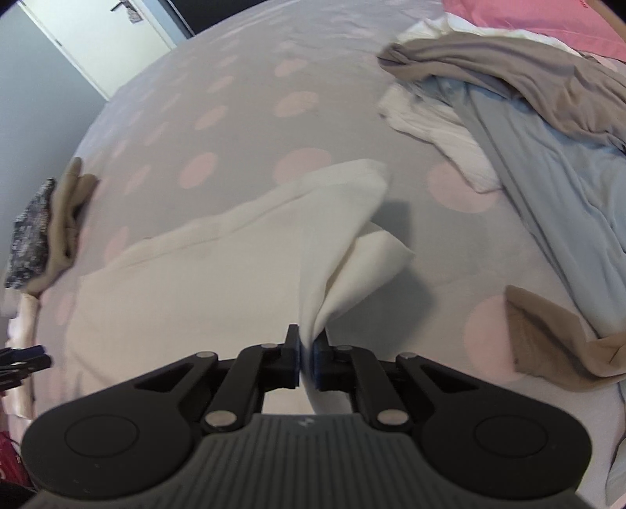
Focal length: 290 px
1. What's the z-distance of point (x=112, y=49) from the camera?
about 139.7 centimeters
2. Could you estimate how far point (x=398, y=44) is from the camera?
about 26.4 centimeters
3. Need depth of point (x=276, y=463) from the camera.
about 4.3 centimeters
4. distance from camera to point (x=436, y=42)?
about 23.9 centimeters
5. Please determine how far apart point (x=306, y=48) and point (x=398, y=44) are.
about 30.9 centimeters
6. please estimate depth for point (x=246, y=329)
about 26.5 centimeters
